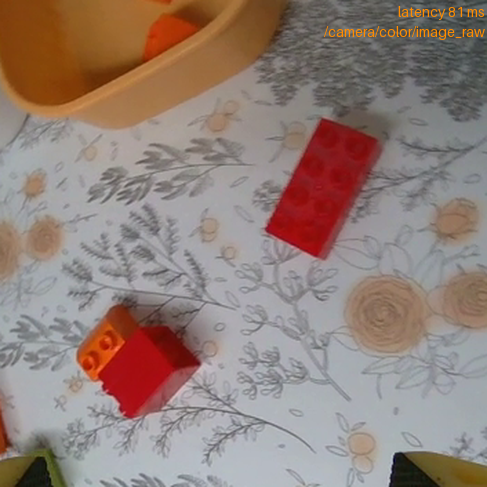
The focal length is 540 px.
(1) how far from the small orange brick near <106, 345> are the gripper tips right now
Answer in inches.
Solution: 8 in
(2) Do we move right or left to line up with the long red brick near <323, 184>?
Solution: Right
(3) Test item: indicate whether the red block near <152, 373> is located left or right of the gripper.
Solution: Left
